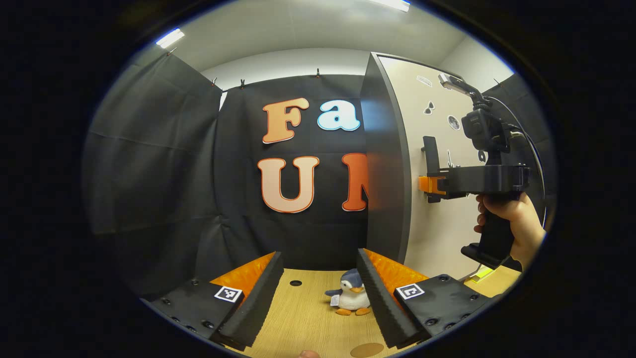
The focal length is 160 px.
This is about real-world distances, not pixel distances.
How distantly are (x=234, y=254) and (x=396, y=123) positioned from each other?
101.9 centimetres

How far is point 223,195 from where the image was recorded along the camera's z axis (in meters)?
0.78

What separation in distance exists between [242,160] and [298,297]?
2.708 ft

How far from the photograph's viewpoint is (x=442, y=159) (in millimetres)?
274

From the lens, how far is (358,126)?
0.79 m

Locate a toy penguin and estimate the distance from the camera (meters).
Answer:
(351, 300), 0.370 meters

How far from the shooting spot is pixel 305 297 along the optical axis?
0.48m

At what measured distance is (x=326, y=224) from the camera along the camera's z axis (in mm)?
752

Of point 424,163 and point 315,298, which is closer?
point 424,163

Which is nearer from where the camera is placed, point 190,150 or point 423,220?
point 423,220

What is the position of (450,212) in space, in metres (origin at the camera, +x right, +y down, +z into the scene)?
(0.323, 0.084, 0.271)

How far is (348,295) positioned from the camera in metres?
0.38

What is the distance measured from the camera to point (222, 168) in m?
0.79

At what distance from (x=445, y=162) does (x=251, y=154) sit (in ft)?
2.88

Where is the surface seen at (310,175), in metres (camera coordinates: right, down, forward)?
(-0.028, -0.030, 0.779)

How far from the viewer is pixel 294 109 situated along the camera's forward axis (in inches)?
32.48

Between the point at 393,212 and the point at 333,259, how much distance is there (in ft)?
1.81

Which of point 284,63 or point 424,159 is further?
point 284,63
